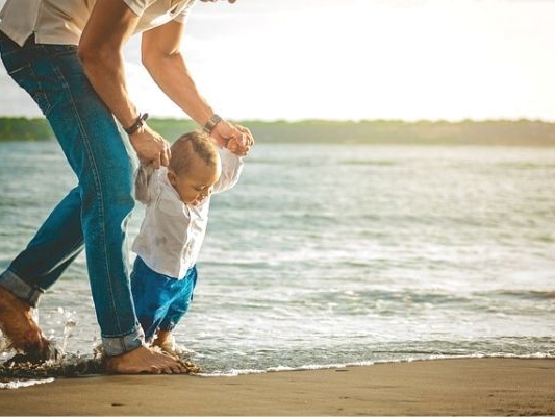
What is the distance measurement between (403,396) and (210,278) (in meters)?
4.69

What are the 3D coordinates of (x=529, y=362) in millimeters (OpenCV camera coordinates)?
(1146, 698, 4365)

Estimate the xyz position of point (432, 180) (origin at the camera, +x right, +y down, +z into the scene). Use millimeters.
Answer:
(5193, -924, 32093)

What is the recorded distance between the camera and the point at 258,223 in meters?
15.2

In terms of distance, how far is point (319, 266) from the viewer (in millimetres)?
9200

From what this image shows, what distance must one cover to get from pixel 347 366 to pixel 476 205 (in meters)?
17.0

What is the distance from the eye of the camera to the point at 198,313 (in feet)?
19.8

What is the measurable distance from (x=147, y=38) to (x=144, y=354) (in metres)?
1.42

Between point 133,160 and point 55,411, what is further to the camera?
point 133,160

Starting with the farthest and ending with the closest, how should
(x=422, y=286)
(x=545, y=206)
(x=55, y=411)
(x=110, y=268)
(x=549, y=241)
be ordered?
(x=545, y=206) → (x=549, y=241) → (x=422, y=286) → (x=110, y=268) → (x=55, y=411)

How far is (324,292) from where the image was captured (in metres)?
7.17

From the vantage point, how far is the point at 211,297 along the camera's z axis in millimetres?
6800

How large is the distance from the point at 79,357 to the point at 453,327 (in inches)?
97.1

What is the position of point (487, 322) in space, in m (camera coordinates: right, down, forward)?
(1.29, 0.70, 5.88)

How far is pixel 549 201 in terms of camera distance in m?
21.8

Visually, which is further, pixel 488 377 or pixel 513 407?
pixel 488 377

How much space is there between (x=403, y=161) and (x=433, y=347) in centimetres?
4223

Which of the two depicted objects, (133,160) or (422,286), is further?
(422,286)

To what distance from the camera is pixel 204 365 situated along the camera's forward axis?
420 centimetres

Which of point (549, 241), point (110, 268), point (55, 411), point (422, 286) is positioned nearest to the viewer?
point (55, 411)

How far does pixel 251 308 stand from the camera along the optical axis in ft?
20.7

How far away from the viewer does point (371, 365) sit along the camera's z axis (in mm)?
4192

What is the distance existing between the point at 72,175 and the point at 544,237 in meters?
18.4
